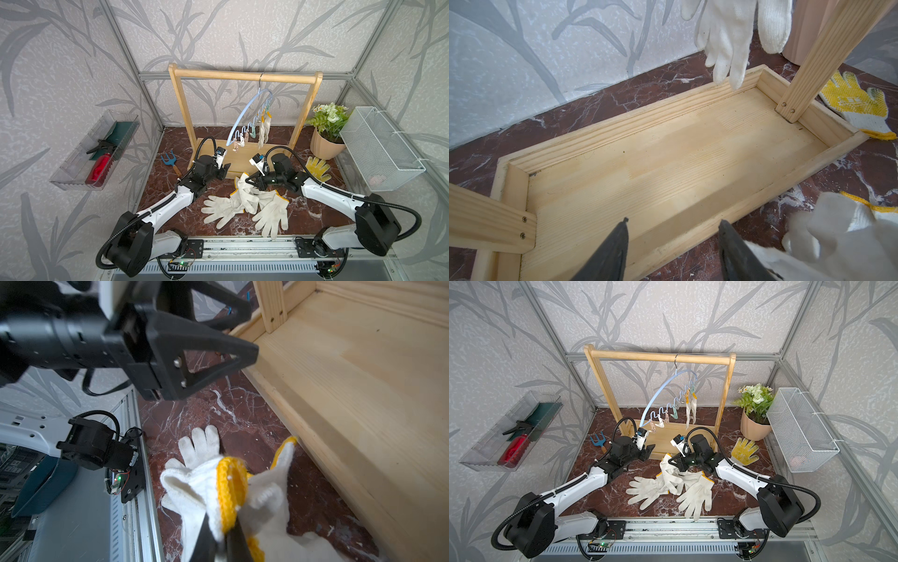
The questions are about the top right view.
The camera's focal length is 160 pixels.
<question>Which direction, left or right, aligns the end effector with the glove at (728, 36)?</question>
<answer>right</answer>
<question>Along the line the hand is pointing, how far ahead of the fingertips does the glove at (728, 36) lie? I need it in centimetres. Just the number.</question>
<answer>15.3</answer>
